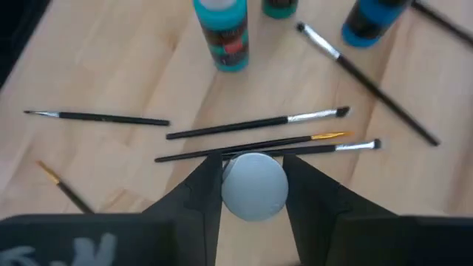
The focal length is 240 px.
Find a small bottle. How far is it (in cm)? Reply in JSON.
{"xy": [220, 13], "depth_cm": 14.3}
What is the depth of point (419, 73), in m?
0.201
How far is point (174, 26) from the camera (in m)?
0.231
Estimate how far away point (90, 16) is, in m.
0.242
